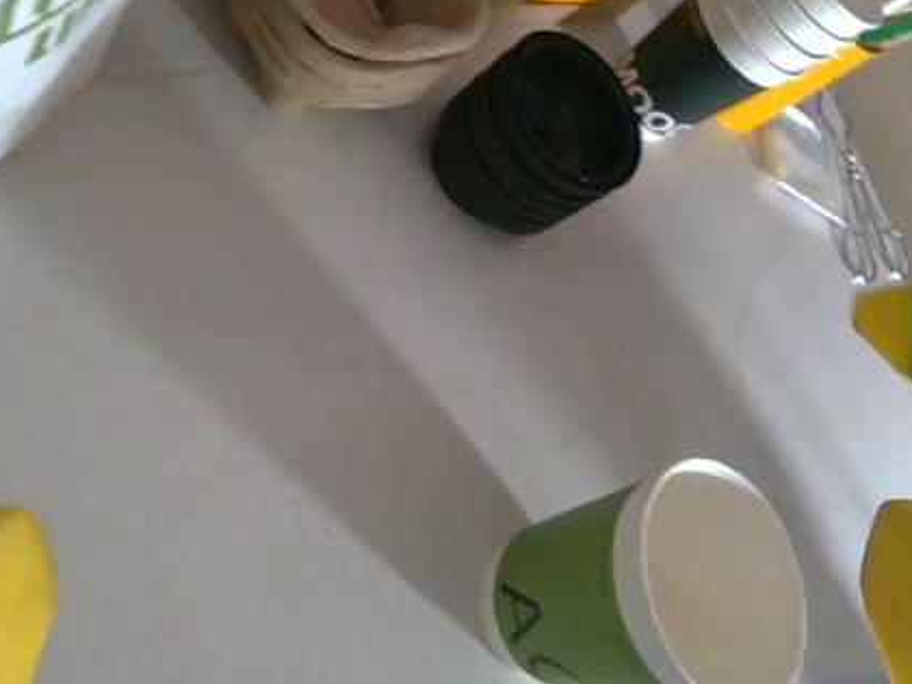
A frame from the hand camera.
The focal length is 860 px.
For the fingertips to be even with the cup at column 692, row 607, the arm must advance 18.1 centimetres.
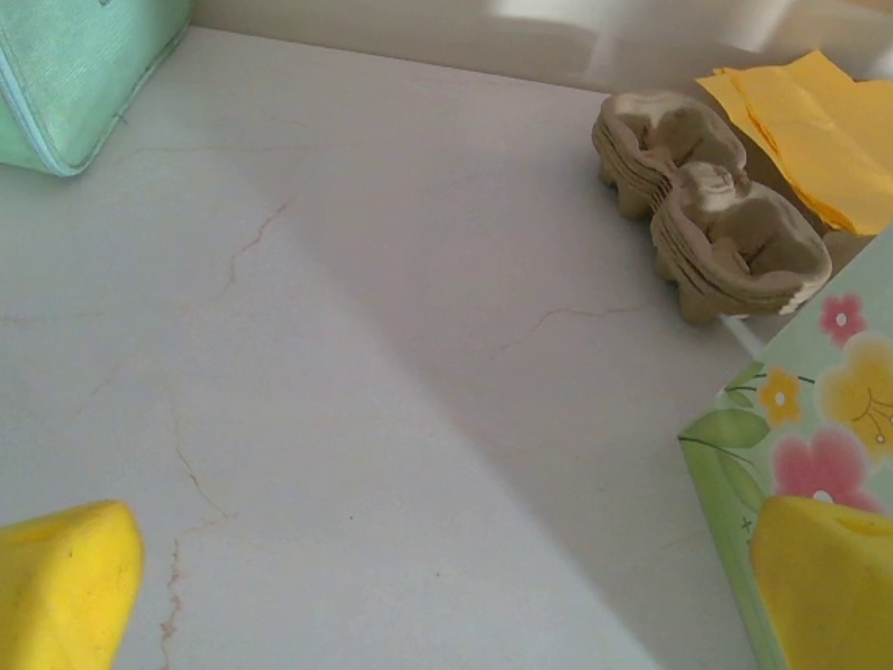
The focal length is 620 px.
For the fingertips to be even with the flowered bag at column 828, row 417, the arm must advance 15.7 centimetres.
